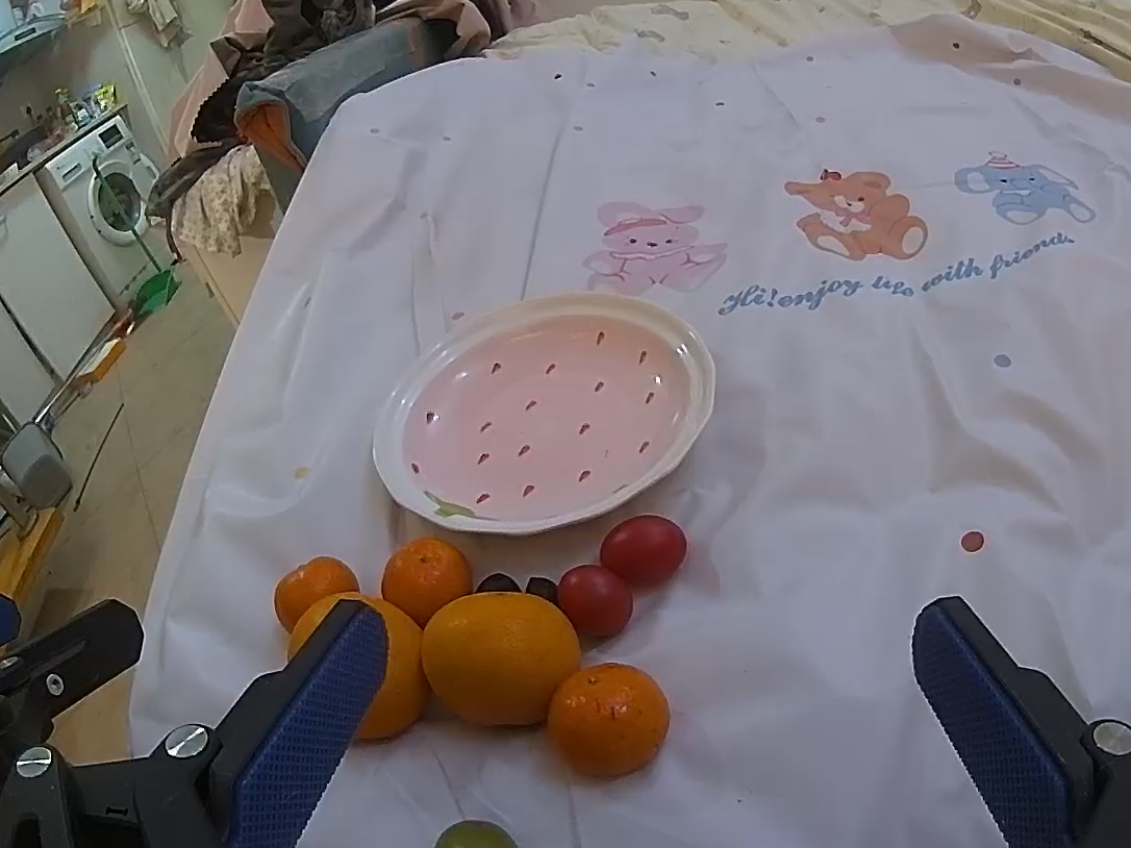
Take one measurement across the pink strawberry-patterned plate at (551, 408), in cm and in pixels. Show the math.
True size ~ 19.8 cm
Opposite edges: (376, 466), (712, 361)
Size in the image = sqrt((712 - 376)**2 + (466 - 361)**2) = 352 px
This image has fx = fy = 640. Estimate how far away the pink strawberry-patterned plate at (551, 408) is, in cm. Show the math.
Depth = focal length * true size / size in the image = 640 * 19.8 / 352 = 36.0 cm
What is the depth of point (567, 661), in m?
0.229
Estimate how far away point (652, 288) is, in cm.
45.1
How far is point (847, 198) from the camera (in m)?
0.492
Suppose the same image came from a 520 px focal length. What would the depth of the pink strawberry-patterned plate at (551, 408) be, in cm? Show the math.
Depth = focal length * true size / size in the image = 520 * 19.8 / 352 = 29.2 cm
